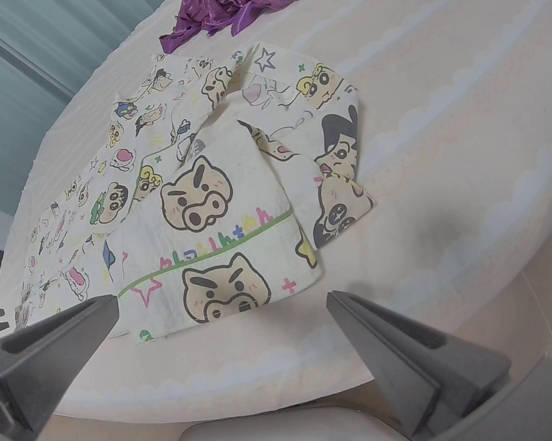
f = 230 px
Looking from the camera, how much further away is the spot at (158, 146) than the spot at (231, 305)?

10.3 cm.

the depth at the spot at (299, 351)?

12.5 cm.

does the spot at (61, 83) sit further than 200 cm away from the lens
Write 1 for yes and 0 for no.

0

Which is farther away in this picture, the spot at (17, 261) or the spot at (108, 141)?

The spot at (17, 261).

